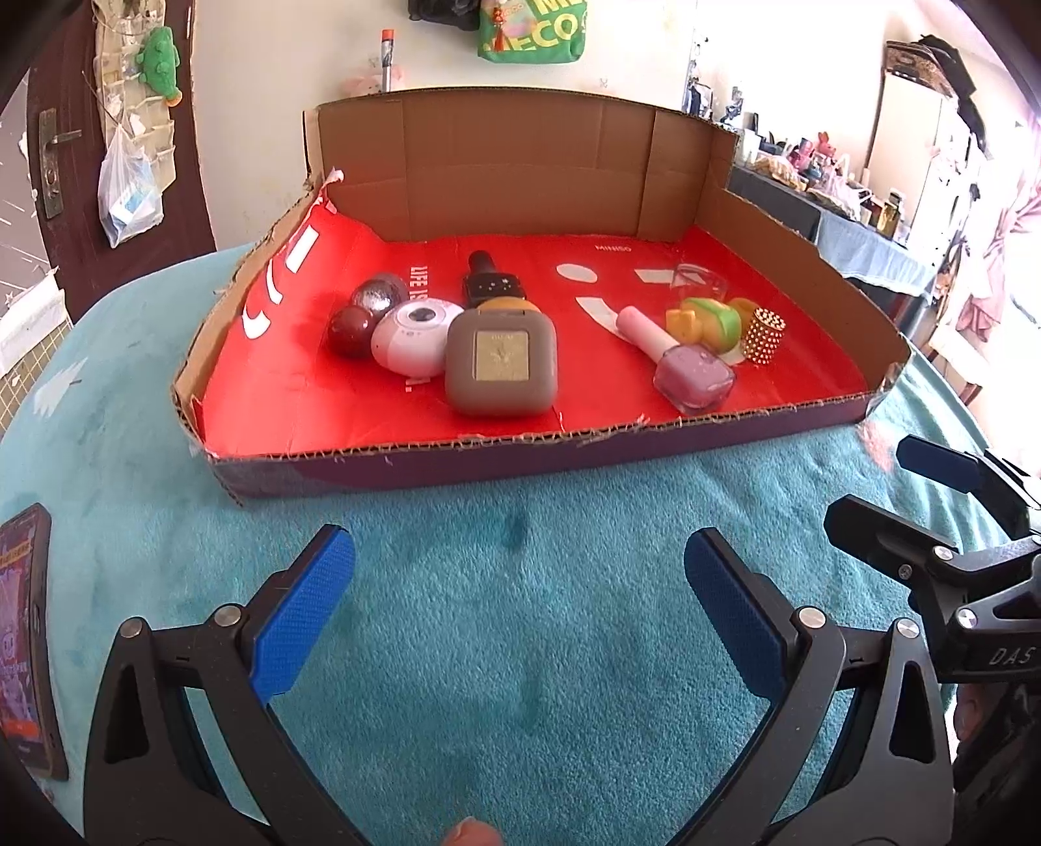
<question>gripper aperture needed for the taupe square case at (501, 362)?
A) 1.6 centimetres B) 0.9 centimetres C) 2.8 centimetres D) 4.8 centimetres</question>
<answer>D</answer>
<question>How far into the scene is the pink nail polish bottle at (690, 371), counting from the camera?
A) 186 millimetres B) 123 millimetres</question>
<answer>A</answer>
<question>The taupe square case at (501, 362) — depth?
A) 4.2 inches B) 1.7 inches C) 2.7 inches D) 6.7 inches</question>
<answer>D</answer>
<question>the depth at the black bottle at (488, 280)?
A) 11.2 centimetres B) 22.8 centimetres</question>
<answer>B</answer>
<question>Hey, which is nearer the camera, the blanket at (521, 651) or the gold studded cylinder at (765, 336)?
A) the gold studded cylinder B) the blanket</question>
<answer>B</answer>
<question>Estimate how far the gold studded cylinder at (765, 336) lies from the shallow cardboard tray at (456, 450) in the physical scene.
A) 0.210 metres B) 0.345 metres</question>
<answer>A</answer>
